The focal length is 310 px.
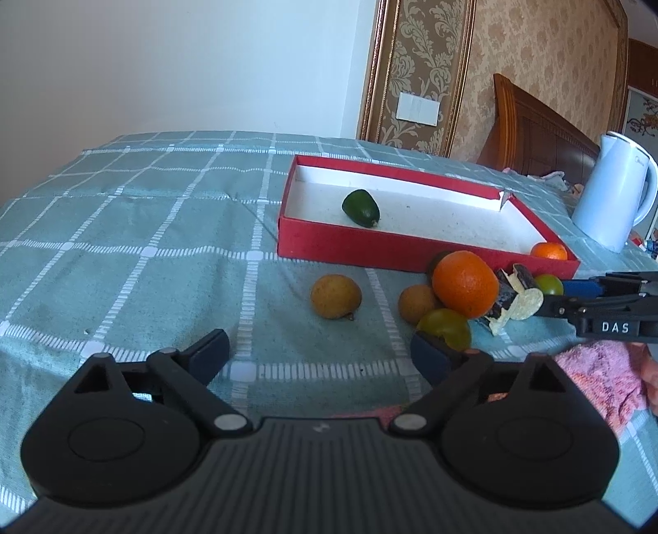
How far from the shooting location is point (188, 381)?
2.99 inches

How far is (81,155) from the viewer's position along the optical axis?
1.393 ft

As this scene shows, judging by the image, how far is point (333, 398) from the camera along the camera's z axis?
0.457 ft

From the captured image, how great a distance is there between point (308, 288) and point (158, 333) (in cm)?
10.4

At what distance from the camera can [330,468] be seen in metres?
0.05

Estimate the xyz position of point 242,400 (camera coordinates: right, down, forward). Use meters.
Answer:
(-0.037, 0.067, 0.131)

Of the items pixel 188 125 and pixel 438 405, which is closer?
pixel 438 405

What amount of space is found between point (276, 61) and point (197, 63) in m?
0.22

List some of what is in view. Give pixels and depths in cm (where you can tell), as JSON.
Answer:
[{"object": "white kettle", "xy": [613, 193]}, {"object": "teal checked cloth", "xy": [144, 247], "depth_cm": 22.2}, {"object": "green fruit", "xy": [446, 329], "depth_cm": 14.9}, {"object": "orange", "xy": [465, 284], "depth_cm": 15.7}, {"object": "red box", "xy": [370, 247], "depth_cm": 22.5}, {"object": "pink towel", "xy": [596, 370]}]

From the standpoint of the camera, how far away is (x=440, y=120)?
0.93 m

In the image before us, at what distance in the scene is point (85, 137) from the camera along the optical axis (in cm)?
62.2

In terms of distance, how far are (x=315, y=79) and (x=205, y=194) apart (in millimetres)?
681

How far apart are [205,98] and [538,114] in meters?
1.45

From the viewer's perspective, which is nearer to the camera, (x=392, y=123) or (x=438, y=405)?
(x=438, y=405)

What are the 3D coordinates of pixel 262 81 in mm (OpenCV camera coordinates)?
(-165, -506, 752)

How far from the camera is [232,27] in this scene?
0.63 m

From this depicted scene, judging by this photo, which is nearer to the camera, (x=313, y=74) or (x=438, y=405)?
(x=438, y=405)

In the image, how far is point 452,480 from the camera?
4.1 cm
